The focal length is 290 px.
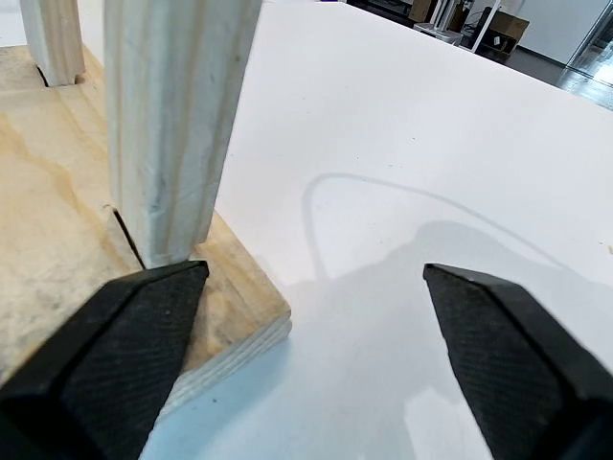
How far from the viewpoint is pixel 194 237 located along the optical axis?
0.093 m

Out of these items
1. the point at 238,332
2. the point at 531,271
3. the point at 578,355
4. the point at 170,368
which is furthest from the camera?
the point at 531,271

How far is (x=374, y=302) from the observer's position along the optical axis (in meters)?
0.137

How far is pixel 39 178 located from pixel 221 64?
10.7cm

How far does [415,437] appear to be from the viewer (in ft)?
0.340

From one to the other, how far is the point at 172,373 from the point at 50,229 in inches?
2.93

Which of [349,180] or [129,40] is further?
[349,180]

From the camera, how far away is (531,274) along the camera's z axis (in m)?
0.168

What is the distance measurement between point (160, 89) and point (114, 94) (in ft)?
0.053

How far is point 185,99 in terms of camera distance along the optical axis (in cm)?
6.5

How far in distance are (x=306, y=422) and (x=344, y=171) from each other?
0.510ft

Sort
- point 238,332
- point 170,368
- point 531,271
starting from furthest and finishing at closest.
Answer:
point 531,271
point 238,332
point 170,368

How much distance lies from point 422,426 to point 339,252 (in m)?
0.084

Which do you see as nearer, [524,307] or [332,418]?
[524,307]

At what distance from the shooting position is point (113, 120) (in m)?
0.072

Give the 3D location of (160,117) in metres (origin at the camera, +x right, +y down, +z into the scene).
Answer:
(-0.034, -0.030, 0.065)

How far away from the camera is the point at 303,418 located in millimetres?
101

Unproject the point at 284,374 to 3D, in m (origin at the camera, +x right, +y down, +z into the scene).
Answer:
(-0.010, 0.047, 0.109)

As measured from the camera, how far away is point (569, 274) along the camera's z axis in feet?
0.572

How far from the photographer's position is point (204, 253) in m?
0.115

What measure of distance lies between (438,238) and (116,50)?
0.547 feet

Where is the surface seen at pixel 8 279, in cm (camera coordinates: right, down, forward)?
(-9.5, 0.9, 9.0)

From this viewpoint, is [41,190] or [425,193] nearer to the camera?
[41,190]
